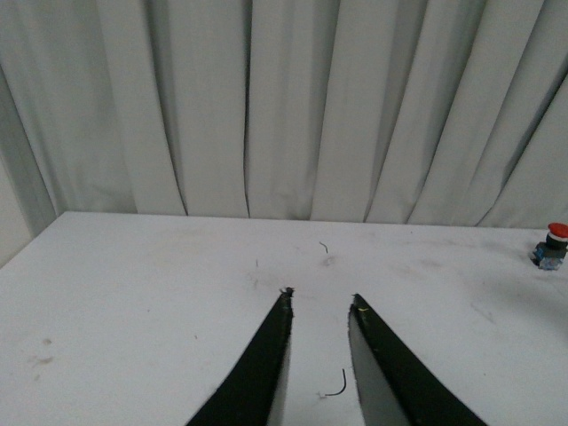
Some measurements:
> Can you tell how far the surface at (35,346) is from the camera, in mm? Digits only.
426
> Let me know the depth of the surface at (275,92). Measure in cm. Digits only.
54.4
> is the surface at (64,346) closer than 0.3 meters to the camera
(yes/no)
No
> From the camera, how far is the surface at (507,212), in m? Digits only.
0.683
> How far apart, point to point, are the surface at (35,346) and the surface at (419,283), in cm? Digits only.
53.7
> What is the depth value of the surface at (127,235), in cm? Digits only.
63.4
